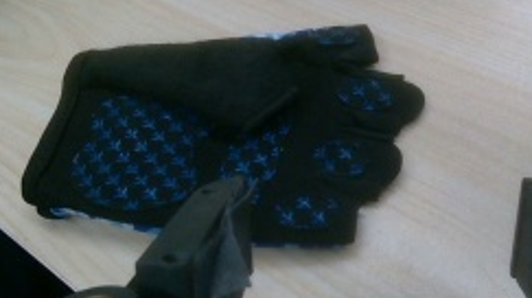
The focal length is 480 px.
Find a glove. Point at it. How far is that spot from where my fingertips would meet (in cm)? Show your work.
Where the fingertips would meet: pixel (375, 214), depth ≈ 11.2 cm
Glove: pixel (263, 108), depth ≈ 15.5 cm
Ahead = object depth - fingertip depth = 15.5 - 11.2 = 4.3 cm
Right of the fingertips ≈ -3.3 cm
Down from the fingertips ≈ -3.1 cm
Total distance = √(ahead² + right² + down²) = √(4.3² + (-3.3)² + (-3.1)²) = 6.2 cm
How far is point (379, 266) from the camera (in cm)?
13.7
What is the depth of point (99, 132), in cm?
16.0
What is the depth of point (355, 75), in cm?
16.9
